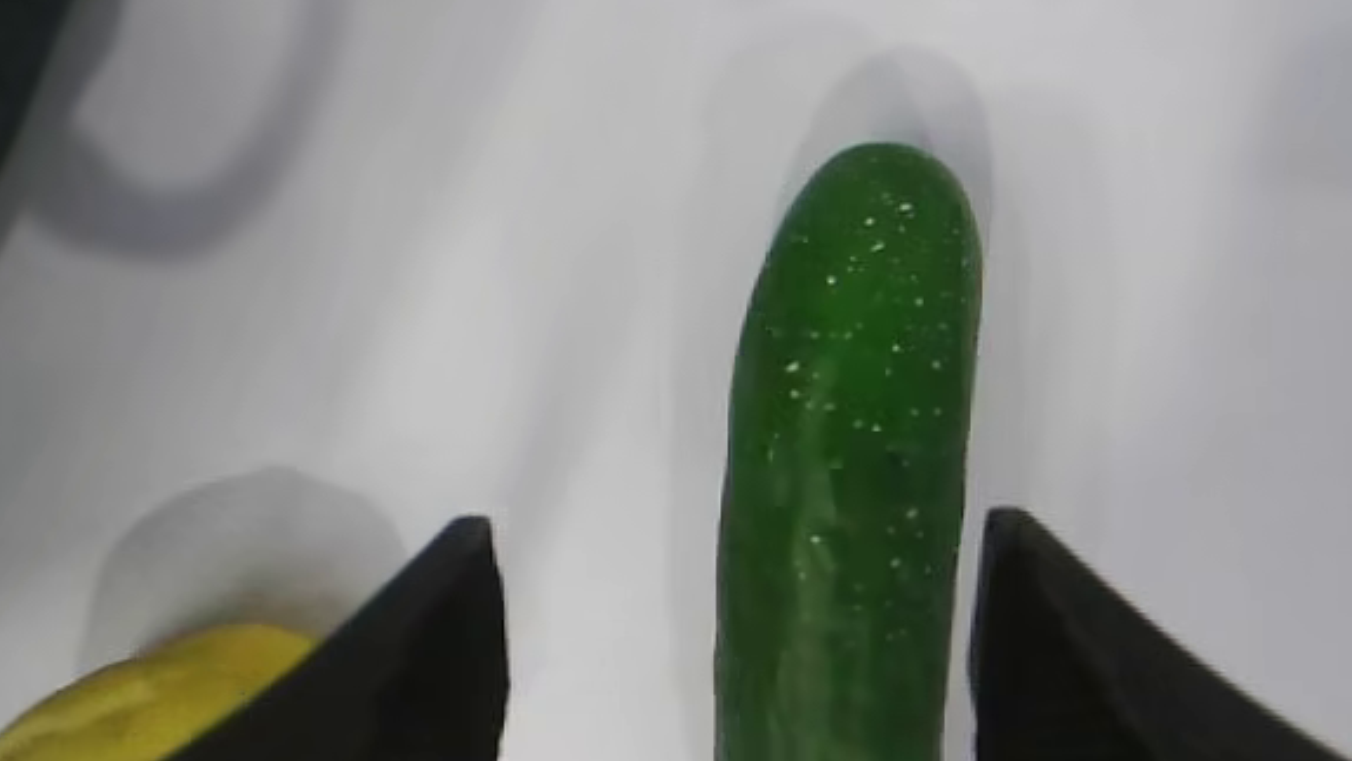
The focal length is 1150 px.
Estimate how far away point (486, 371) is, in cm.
23.3
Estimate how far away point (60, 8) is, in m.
0.20
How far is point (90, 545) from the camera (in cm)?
23.8
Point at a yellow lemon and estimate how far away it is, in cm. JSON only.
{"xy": [100, 733], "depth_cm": 19.4}
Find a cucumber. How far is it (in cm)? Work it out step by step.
Pixel: (853, 382)
Endpoints: (718, 542), (955, 563)
Span in pixels = sqrt((955 - 718)**2 + (563 - 542)**2) = 238 px
Physical span ~ 4.2 cm
Depth = focal length * physical span / span in pixels = 1150 * 4.2 / 238 = 20.3 cm
